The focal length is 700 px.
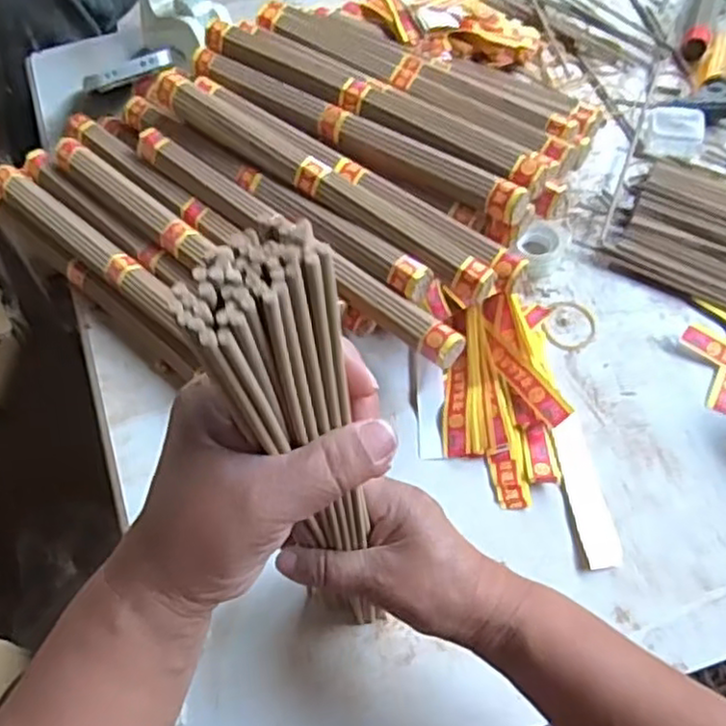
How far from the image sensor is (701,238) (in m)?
0.607

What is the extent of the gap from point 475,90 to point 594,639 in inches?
19.47

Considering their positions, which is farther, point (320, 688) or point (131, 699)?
point (320, 688)

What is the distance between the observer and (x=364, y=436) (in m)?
0.238

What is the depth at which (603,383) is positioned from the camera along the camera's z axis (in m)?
0.538

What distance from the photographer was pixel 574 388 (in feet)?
1.758

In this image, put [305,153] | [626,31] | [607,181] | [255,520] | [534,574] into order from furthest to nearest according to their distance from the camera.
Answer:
[626,31], [607,181], [305,153], [534,574], [255,520]

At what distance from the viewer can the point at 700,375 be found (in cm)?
53.8

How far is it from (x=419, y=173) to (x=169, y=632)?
42.3cm

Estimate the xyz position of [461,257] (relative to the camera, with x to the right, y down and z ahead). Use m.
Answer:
(0.069, -0.070, 0.524)

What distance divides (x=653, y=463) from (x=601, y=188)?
0.266 m

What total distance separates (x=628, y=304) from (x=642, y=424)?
4.31 inches

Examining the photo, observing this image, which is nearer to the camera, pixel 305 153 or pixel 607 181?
pixel 305 153

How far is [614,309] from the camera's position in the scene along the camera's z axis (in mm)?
582

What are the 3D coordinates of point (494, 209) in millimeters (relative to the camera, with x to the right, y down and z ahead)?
(93, -105, 536)

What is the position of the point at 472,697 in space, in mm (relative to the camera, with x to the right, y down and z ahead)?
(66, 203, 400)

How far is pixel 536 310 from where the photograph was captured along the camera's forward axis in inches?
22.66

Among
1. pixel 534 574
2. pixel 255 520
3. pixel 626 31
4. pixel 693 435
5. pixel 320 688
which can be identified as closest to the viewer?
pixel 255 520

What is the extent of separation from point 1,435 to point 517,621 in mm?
606

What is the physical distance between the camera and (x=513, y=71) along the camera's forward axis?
74.7cm

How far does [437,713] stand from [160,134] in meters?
0.490

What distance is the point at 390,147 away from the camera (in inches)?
22.94

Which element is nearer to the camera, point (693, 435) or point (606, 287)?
point (693, 435)
